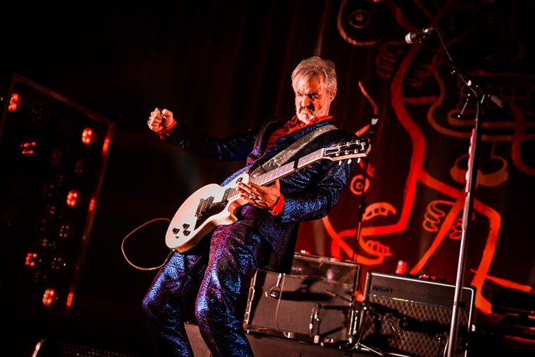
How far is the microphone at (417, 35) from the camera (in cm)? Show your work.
Edges: (404, 40), (434, 30)
Physical size parallel to the image plane ≈ 16.2 cm
Size in the image = sqrt((434 - 404)^2 + (40 - 30)^2) = 32 px
Focal length ≈ 530 px
Distance from the camera = focal length * physical size / size in the image = 530 * 16.2 / 32 = 268.3 cm
